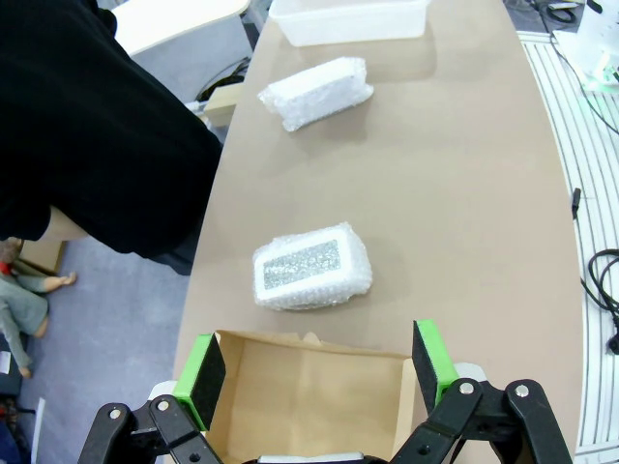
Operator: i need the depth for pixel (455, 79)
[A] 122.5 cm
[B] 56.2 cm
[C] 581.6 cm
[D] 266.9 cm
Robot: B
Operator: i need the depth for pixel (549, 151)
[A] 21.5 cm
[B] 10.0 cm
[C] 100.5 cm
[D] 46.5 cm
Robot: D
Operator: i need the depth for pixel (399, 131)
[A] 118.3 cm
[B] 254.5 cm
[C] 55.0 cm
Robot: C
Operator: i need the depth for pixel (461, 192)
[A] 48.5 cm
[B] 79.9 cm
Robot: A
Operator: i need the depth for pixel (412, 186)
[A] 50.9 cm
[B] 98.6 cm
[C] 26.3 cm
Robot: A
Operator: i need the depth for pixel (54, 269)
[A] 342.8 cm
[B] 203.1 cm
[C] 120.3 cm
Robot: B
